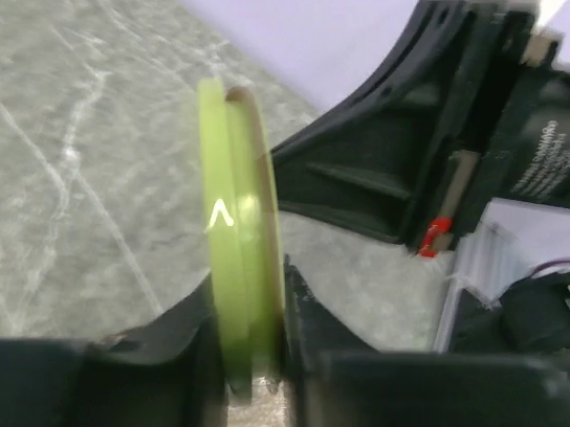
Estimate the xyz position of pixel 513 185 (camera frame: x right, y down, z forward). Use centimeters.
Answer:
(9.7, -1.2, 17.4)

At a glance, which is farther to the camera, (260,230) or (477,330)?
(477,330)

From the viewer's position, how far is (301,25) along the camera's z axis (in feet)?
2.191

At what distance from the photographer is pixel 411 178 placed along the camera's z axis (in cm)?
18.0

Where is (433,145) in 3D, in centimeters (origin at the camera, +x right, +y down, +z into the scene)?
(6.0, -2.7, 16.7)

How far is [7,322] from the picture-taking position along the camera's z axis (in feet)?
0.972

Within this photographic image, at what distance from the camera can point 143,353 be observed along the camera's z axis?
6.8cm

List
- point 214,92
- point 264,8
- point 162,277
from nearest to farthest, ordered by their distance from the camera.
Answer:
point 214,92 < point 162,277 < point 264,8

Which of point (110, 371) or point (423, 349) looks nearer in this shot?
point (110, 371)

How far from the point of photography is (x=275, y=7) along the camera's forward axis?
0.671m

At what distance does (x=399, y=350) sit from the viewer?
0.476 meters

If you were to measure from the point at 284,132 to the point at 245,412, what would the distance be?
38.9 cm

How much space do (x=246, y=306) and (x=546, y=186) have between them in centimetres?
14.6

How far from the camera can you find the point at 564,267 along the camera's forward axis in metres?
0.692

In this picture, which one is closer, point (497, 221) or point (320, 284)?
point (320, 284)

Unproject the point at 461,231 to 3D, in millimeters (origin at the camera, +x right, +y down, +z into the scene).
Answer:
(74, 8, 172)

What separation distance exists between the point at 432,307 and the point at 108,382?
0.528 meters

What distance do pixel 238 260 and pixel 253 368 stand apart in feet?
0.100

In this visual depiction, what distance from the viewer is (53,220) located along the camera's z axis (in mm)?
360

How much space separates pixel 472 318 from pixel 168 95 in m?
0.478

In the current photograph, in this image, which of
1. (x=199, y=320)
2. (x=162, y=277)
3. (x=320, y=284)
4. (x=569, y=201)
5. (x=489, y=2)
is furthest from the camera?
(x=320, y=284)

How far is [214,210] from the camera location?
96 mm

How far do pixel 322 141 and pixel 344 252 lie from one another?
1.108ft
